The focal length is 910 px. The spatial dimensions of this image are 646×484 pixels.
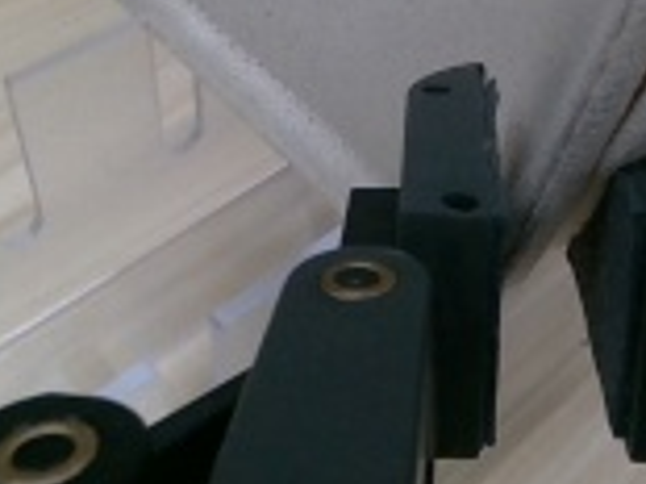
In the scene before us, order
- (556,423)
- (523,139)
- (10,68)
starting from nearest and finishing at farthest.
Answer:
(523,139) → (556,423) → (10,68)

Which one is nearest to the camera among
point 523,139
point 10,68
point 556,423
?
point 523,139

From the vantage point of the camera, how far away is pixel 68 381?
207 millimetres

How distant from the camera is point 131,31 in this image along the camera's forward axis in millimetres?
179

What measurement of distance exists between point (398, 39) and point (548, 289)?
101 millimetres

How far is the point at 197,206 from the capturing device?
0.228m

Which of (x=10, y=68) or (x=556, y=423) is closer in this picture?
(x=556, y=423)

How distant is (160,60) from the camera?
0.188 meters

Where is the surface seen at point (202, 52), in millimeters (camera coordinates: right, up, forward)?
(-20, 33, 159)

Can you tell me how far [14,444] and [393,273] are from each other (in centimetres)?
3.1

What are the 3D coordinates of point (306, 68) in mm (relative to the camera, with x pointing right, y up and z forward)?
(-2, 29, 151)

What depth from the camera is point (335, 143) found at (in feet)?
0.484

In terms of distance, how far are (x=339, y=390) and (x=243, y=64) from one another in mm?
99

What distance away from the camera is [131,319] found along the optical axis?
0.215 metres

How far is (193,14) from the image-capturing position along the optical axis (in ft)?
0.522

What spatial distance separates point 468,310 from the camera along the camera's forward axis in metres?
0.084

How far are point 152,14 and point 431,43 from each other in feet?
0.183

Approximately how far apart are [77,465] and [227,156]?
162 mm

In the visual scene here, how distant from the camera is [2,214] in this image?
190 millimetres

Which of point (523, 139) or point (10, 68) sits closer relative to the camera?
point (523, 139)

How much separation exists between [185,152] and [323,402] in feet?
0.506

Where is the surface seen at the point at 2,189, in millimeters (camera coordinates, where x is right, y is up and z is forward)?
(-61, 11, 186)
